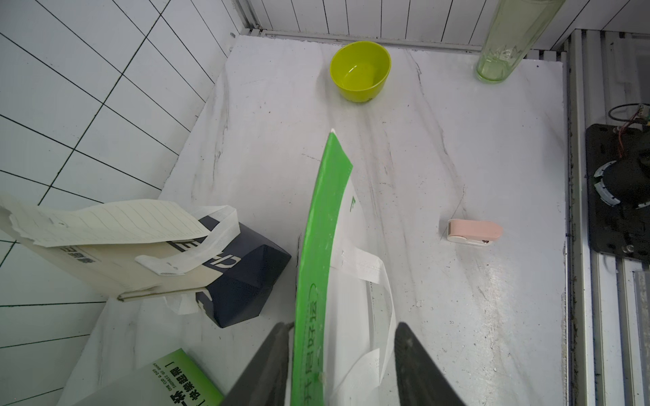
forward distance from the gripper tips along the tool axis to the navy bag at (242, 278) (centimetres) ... 12.9
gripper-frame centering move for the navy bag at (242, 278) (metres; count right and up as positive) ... -0.104, -0.095
